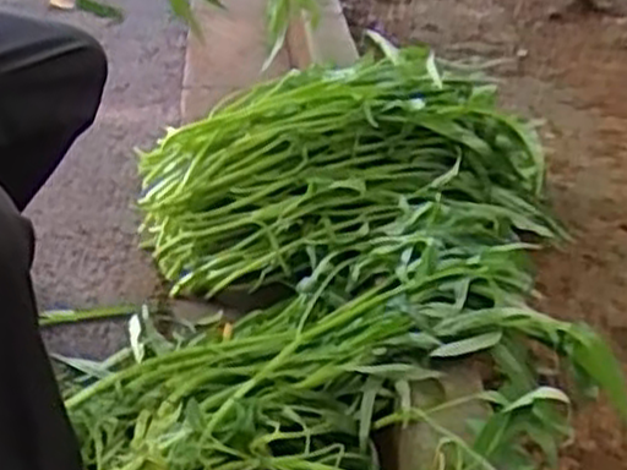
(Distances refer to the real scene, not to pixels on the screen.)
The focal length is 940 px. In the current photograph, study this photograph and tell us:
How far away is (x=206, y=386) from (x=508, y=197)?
491 millimetres

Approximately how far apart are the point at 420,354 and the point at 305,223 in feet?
0.931

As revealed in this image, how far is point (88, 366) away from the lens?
3.684ft

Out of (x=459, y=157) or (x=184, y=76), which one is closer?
(x=459, y=157)

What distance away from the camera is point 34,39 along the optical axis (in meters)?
1.022

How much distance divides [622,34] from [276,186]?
1078 mm

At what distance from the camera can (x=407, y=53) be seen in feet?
4.205

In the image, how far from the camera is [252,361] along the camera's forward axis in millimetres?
1080

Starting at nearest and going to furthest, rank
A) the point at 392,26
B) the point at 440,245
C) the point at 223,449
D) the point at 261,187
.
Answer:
1. the point at 223,449
2. the point at 440,245
3. the point at 261,187
4. the point at 392,26

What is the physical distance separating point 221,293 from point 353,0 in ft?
3.121

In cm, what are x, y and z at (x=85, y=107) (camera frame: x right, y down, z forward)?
(-27.2, -15.2, 109.5)

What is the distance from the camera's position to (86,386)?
3.600 feet

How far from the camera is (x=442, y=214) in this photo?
112.0cm

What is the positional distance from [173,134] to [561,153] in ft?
2.028

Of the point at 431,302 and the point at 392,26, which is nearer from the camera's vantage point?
the point at 431,302

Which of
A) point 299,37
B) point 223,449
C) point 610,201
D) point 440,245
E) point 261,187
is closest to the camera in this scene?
point 223,449

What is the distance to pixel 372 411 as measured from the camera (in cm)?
99.7

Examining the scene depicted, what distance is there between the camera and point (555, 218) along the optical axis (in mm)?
1337

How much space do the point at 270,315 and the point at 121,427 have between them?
0.232m

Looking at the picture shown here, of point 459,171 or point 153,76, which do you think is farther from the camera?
point 153,76

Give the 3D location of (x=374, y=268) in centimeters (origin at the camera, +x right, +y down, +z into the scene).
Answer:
(7.2, 3.9, 111.9)

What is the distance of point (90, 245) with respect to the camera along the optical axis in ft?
4.417

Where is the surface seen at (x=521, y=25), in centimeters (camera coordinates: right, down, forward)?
(43.0, -43.6, 193.2)
